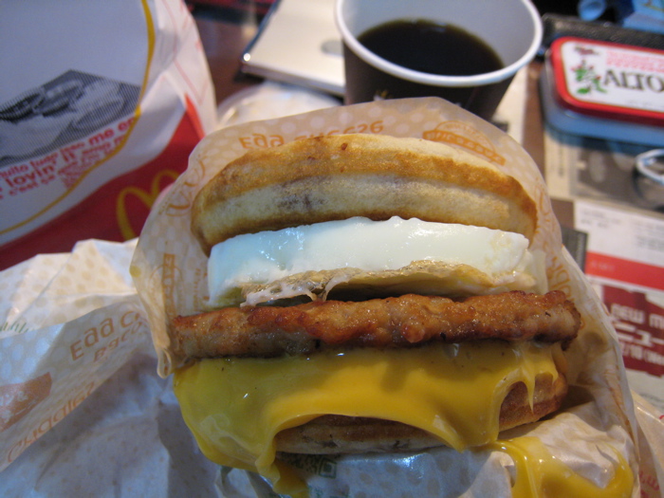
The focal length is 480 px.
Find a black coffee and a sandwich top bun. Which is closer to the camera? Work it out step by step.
Black coffee: at (432, 48), depth ≈ 21.4 cm
Sandwich top bun: at (359, 188), depth ≈ 13.6 cm
Comparison: 13.6 < 21.4
Closer to the camera: sandwich top bun
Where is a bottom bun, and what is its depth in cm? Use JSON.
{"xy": [403, 433], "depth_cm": 12.9}
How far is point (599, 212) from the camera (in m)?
0.277
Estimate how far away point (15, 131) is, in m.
0.184
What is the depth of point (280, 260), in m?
0.139
